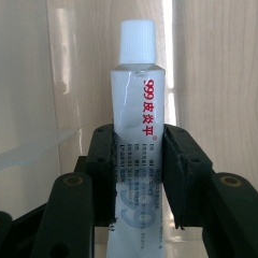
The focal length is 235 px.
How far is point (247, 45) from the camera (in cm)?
16.4
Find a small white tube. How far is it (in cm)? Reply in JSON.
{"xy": [137, 129], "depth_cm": 9.1}
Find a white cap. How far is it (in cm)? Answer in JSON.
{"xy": [137, 40], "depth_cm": 9.0}
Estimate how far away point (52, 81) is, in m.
0.17
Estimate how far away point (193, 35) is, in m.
0.16
